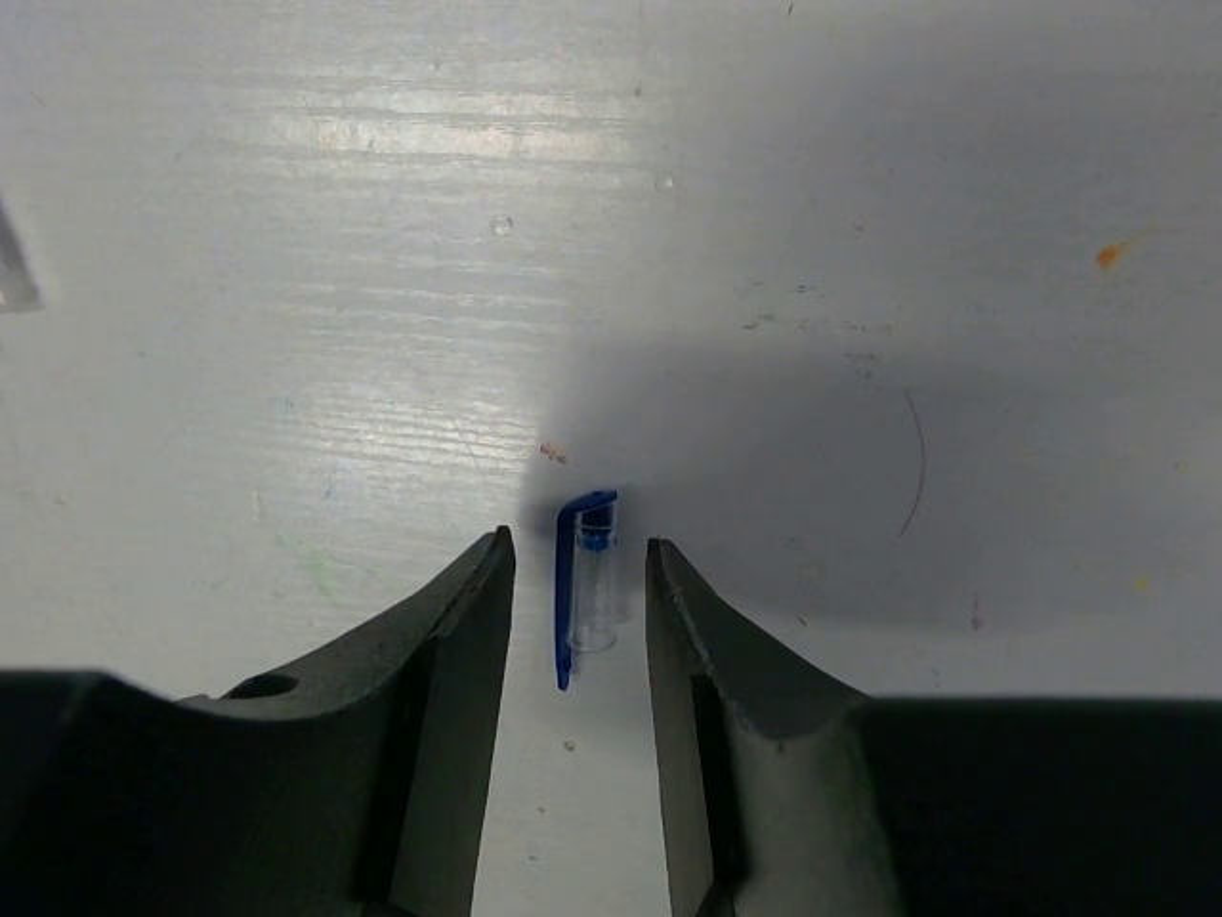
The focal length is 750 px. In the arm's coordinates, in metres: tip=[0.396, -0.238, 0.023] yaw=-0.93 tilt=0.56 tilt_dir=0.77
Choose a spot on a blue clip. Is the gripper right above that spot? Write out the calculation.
Blue clip: pixel (600, 497)
Where the gripper would land: (584, 532)
Error right in the image ≈ 0.003 m
Error up in the image ≈ 0.008 m
Image right, in the arm's axes = (cos(yaw), sin(yaw)) = (cos(-0.93), sin(-0.93)) = (0.598, -0.802)
Image up, in the arm's axes = (-sin(yaw), cos(yaw)) = (0.802, 0.598)
Move = error right × image right + error up × image up = 0.003 × (0.598, -0.802) + 0.008 × (0.802, 0.598) = (0.008, 0.002) m
Target = tip + move = (0.396, -0.238) + (0.008, 0.002) = (0.404, -0.236) m
Length of the move = √(0.008² + 0.002²) = 0.008 m
Lined up (within 0.02 m)? 0.008 < 0.02, so yes
